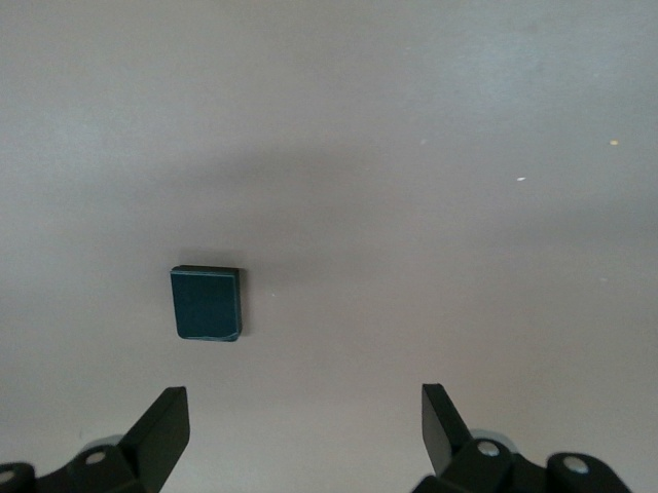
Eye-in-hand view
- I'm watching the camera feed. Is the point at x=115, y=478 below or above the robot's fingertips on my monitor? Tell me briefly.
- The point at x=115, y=478 appears below the robot's fingertips in the picture.
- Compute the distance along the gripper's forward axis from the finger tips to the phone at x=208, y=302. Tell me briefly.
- About 26.8 cm, forward only.
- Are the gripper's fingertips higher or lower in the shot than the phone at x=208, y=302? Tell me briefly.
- In the shot, the gripper's fingertips appear lower than the phone at x=208, y=302.
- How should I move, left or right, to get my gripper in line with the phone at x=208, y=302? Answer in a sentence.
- For the phone at x=208, y=302, it's left.
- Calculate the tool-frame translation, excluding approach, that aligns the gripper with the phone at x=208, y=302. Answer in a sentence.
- You'd move 12.1 cm left and 3.0 cm down.
